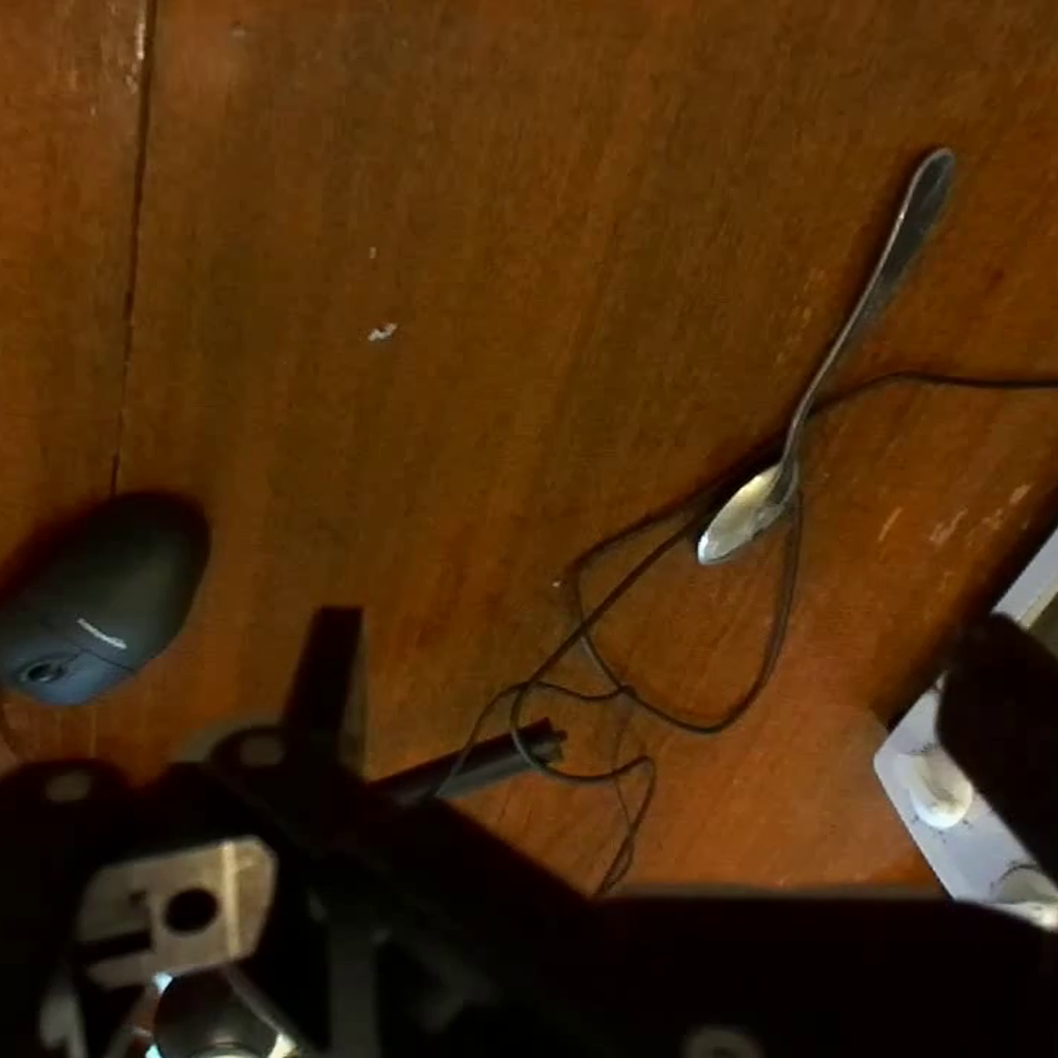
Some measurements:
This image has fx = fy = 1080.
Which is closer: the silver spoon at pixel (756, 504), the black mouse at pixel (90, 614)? The black mouse
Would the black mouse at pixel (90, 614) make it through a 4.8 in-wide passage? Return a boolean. True
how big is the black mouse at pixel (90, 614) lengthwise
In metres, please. ~0.095 m
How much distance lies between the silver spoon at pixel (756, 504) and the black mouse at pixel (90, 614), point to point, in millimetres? ~288 mm
